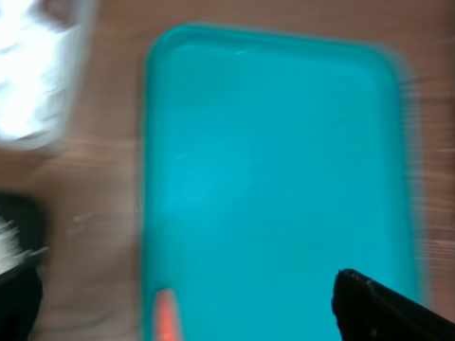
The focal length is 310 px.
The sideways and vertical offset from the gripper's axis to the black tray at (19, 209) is 0.153 meters left and 0.082 meters down.
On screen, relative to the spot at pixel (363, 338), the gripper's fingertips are higher.
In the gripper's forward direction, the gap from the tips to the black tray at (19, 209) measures 0.163 meters.
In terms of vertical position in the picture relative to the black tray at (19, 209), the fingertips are further down.
